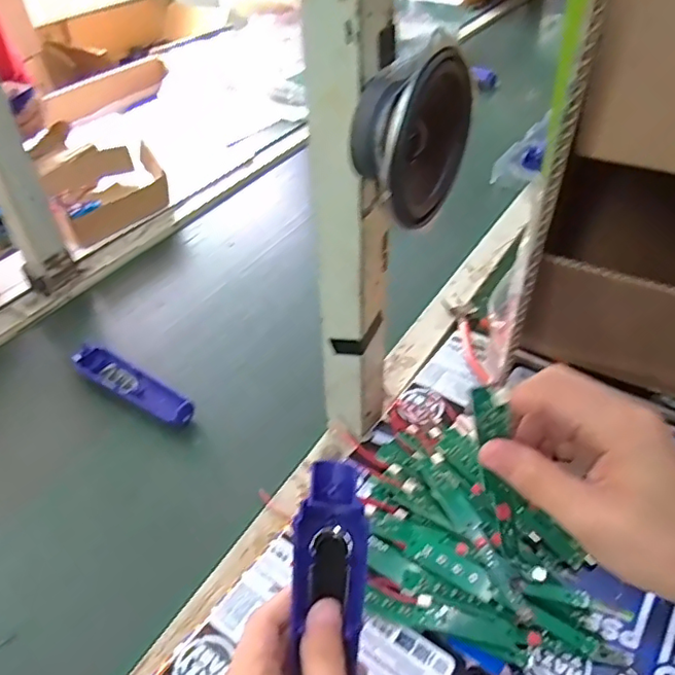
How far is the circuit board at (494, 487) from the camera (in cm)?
31.8
